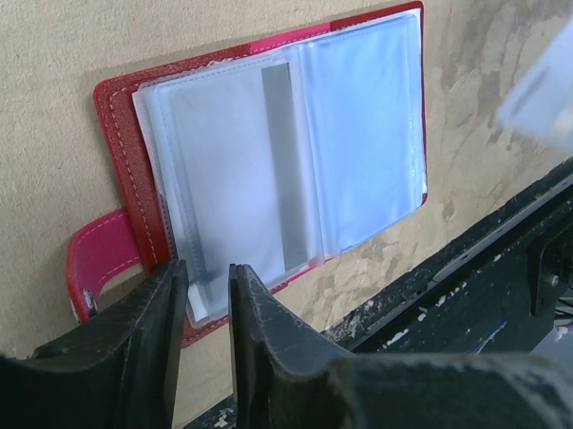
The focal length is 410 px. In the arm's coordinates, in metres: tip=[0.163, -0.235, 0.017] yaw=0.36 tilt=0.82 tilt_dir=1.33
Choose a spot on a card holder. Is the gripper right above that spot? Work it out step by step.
Card holder: at (281, 130)
Where the gripper would land: (201, 268)
Offset right in the image ~ 0.033 m
Offset up in the image ~ 0.050 m
Image right, in the arm's axes = (cos(yaw), sin(yaw)) = (cos(0.36), sin(0.36)) = (0.936, 0.352)
Image up, in the arm's axes = (-sin(yaw), cos(yaw)) = (-0.352, 0.936)
Move = offset right * image right + offset up * image up = 0.033 * (0.936, 0.352) + 0.050 * (-0.352, 0.936) = (0.013, 0.058) m
Target = tip + move = (0.163, -0.235) + (0.013, 0.058) = (0.176, -0.177) m
Distance to move = sqrt(0.013**2 + 0.058**2) = 0.059 m
Lined up (within 0.02 m)? 0.059 >= 0.02, so no
